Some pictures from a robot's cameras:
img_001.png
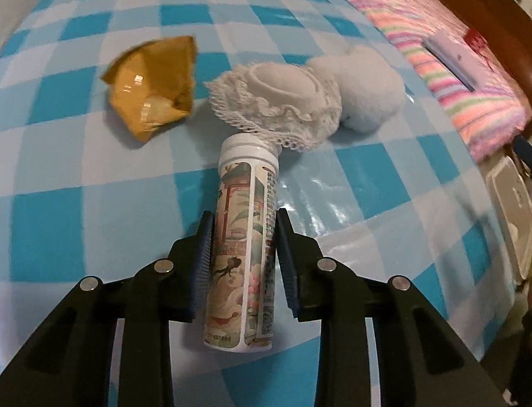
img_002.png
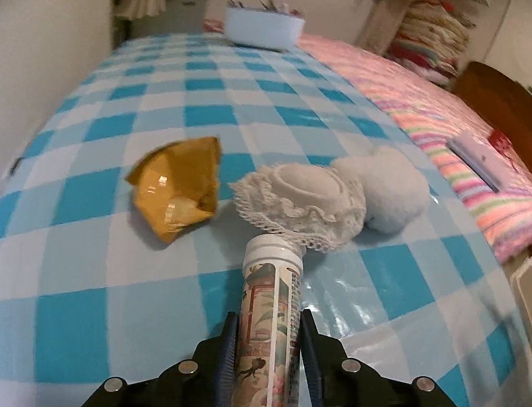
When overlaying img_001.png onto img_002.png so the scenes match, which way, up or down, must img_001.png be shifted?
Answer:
Down.
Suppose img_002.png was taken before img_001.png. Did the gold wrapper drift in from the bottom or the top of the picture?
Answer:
The bottom.
